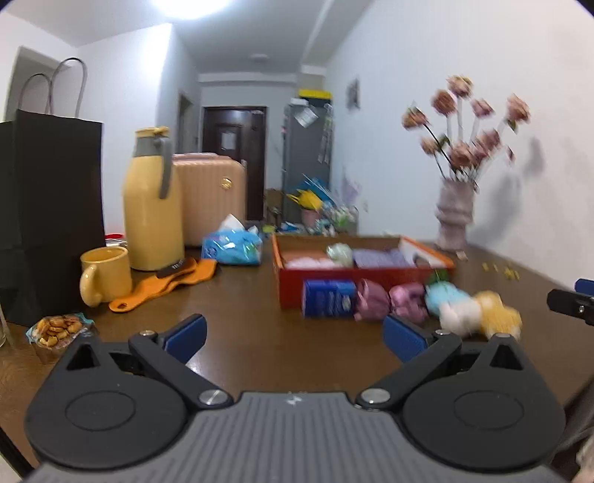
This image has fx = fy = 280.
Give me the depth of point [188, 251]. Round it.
Roughly 0.7 meters
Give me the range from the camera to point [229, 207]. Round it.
Roughly 0.7 meters
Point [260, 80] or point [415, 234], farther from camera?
Point [260, 80]
